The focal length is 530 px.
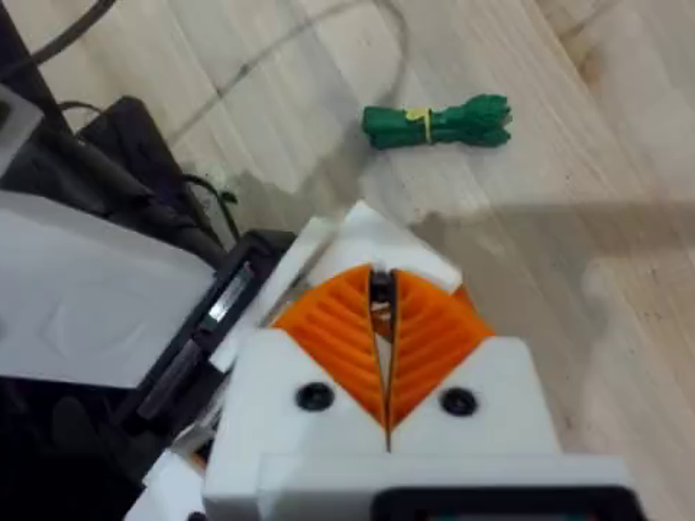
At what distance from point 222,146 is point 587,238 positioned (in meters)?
0.28

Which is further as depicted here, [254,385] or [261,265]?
[261,265]

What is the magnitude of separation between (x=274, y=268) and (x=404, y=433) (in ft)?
0.32

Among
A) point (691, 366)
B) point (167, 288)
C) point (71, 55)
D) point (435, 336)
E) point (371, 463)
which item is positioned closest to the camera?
point (371, 463)

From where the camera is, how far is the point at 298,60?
0.39m

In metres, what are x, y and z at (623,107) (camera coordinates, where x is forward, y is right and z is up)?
(0.334, 0.179, 0.100)

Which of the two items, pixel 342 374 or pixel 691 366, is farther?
pixel 691 366

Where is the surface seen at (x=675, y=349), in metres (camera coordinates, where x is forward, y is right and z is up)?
(0.339, 0.216, -0.059)

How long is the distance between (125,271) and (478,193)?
0.25m

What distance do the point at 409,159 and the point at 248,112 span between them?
0.429 feet

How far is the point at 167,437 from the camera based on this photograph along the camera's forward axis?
0.739 feet

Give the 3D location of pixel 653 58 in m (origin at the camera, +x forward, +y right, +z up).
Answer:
(0.327, 0.196, 0.129)

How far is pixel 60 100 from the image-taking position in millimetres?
456

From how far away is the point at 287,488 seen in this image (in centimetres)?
10.7

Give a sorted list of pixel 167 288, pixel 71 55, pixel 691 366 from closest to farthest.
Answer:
1. pixel 167 288
2. pixel 691 366
3. pixel 71 55

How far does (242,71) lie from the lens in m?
0.41

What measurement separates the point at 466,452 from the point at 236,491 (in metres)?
0.05

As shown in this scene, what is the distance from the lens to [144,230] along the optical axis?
0.733 feet

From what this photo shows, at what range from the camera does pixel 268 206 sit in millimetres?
411

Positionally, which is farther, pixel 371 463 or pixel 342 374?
pixel 342 374

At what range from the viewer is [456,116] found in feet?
1.12

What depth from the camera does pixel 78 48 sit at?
44.6cm

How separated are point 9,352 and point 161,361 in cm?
5.5
